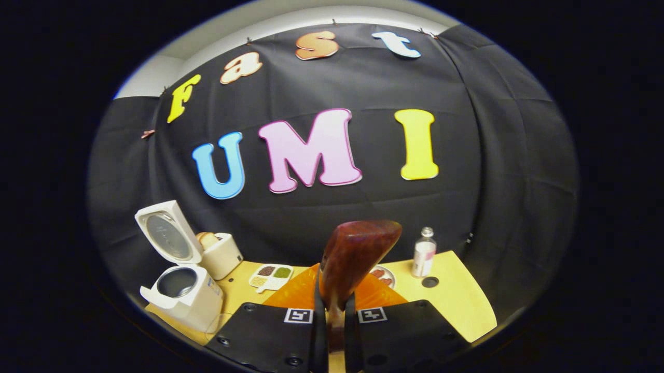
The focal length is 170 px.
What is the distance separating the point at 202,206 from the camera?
65.7cm

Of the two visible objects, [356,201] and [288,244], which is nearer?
[356,201]

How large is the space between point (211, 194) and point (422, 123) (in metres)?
0.982

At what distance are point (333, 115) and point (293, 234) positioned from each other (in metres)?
0.566

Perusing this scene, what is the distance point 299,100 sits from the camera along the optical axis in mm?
553

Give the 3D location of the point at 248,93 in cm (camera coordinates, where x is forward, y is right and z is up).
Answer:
(54.7, -37.4, 49.0)

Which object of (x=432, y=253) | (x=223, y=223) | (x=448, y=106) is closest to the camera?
(x=432, y=253)

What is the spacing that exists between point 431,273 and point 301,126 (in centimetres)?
74.2

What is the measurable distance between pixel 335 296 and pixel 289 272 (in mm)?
567

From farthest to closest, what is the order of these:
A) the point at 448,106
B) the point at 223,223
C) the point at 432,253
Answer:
the point at 223,223
the point at 448,106
the point at 432,253

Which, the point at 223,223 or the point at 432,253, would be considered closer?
the point at 432,253

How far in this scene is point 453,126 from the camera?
51.3 centimetres

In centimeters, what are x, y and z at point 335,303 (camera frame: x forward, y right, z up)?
(7.6, 0.2, -7.4)

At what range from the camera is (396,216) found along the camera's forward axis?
2.038ft

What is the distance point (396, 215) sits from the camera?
2.033 feet

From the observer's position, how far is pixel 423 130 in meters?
0.537

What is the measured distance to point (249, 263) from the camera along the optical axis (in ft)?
2.024

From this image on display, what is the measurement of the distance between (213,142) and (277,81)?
1.377ft

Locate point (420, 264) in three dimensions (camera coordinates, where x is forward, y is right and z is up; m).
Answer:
(0.384, 0.251, -0.241)

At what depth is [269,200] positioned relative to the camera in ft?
2.133

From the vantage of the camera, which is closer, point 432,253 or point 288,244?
point 432,253

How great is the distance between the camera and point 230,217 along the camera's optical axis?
0.678m

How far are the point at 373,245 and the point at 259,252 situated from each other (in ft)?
2.677
